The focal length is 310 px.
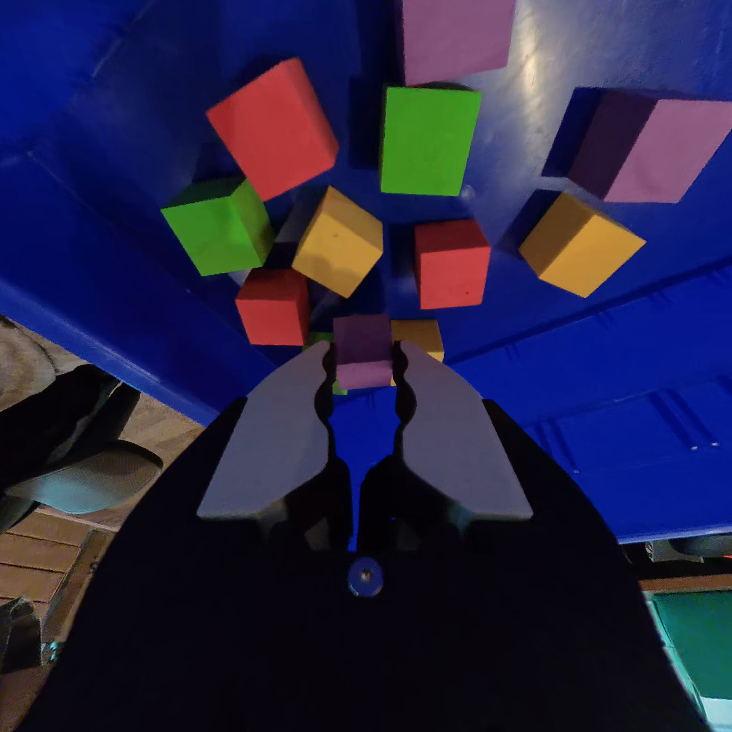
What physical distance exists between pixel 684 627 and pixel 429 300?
1696 mm

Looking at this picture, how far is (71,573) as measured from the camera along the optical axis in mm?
2467

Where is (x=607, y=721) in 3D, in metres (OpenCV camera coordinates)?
(0.029, 0.043, 0.037)

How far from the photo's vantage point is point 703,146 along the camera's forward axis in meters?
0.09

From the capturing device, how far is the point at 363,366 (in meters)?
0.13

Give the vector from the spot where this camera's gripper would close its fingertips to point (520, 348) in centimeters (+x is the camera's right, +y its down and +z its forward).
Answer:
(8.7, -0.2, 2.8)

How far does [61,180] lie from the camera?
0.381 ft

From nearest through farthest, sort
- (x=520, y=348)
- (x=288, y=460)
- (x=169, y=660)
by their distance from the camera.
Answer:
(x=169, y=660) → (x=288, y=460) → (x=520, y=348)

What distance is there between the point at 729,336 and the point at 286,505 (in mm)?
186

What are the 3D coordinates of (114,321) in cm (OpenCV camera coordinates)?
(-9.8, -1.7, 11.9)

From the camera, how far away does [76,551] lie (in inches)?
99.44

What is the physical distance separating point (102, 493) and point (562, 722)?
494mm

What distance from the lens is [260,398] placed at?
0.09m

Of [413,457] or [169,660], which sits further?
[413,457]

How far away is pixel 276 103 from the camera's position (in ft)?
0.26

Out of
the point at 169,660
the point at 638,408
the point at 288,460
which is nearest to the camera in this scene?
the point at 169,660

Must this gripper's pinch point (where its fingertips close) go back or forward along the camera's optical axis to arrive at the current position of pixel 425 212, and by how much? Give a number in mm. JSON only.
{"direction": "back", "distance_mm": 20}

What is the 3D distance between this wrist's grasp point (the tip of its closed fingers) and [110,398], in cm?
54.2

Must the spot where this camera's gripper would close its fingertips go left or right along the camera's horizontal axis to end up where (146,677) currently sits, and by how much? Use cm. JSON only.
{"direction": "left", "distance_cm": 2.8}

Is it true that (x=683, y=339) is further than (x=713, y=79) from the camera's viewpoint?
Yes

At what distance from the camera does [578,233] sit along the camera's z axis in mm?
106

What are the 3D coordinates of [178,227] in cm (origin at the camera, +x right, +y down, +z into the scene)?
(-6.4, -4.7, 10.5)

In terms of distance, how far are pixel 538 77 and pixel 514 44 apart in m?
0.01

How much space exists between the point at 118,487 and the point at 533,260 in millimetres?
472

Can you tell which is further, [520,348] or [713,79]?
[520,348]

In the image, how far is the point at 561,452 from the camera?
138 millimetres
